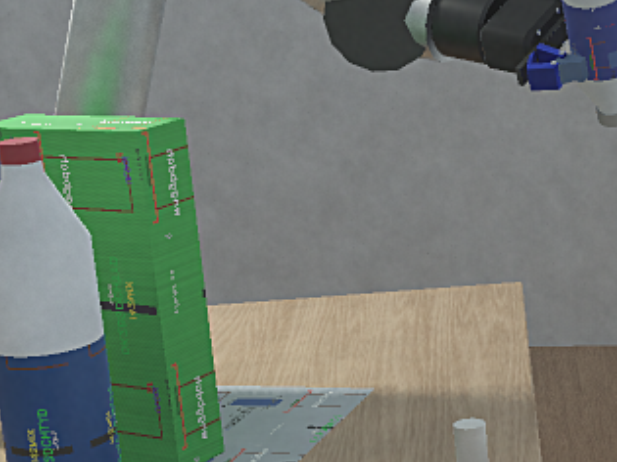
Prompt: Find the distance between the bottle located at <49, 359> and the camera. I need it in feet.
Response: 4.4 ft.

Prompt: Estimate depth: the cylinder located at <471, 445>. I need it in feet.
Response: 4.8 ft.

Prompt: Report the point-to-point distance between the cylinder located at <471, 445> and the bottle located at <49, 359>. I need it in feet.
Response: 1.1 ft.

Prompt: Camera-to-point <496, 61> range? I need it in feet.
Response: 5.3 ft.

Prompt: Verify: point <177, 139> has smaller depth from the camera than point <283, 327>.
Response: Yes.

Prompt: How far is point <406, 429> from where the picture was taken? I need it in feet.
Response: 5.2 ft.

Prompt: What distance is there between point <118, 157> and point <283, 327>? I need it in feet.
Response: 1.7 ft.

